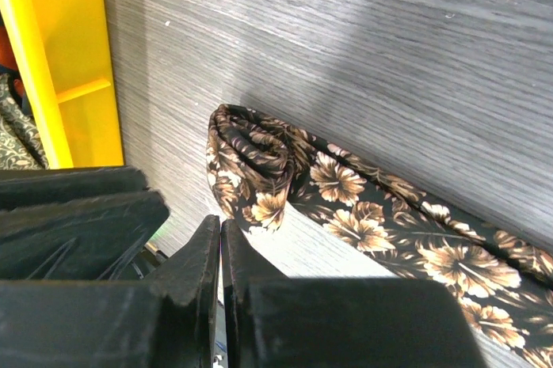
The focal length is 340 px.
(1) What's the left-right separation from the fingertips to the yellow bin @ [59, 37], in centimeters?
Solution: 9.1 left
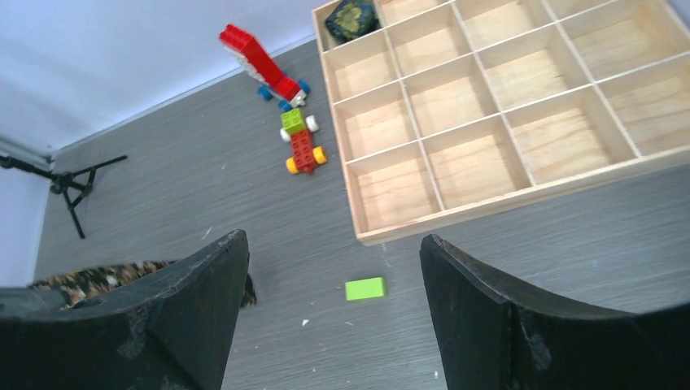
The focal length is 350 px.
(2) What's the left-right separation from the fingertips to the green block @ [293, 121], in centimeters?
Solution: 7.1 left
